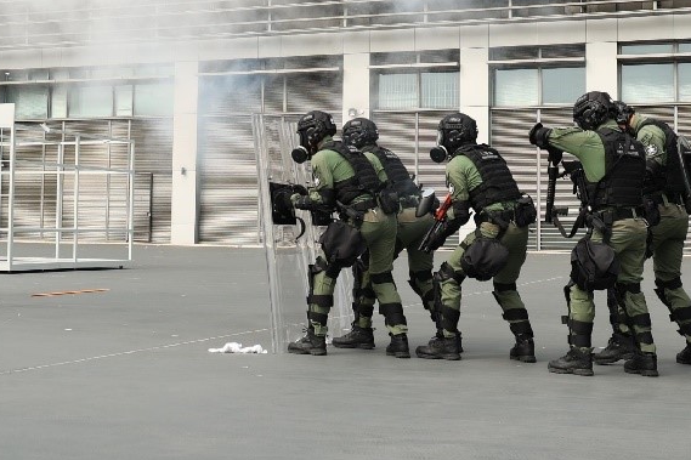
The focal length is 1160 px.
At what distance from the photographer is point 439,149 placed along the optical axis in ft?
25.1

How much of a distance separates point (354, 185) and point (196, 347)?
5.40 ft

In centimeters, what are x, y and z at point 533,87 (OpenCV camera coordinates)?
(453, -342, 2785)

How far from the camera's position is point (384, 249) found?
8133 millimetres

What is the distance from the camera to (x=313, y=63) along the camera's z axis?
29.6m

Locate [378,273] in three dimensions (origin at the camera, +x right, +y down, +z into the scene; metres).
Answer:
(0.23, 0.30, 8.16)

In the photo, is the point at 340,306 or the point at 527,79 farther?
the point at 527,79

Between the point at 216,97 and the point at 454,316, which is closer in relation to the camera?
the point at 454,316

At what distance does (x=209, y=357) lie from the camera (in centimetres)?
778

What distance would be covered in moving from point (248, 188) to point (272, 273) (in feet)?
72.3

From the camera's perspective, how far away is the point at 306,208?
786cm

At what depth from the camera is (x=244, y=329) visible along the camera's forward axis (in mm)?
9629

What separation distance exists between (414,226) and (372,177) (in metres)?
0.83

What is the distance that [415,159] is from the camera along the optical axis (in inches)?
1095

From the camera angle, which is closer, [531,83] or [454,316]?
[454,316]

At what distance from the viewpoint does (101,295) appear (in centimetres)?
1335

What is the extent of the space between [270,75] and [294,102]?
3.22 feet

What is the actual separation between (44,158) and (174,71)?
404cm

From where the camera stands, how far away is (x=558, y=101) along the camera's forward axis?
90.4ft

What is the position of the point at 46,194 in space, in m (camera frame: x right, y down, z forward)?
(-8.01, -0.95, 31.16)

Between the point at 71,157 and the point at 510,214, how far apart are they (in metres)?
26.2
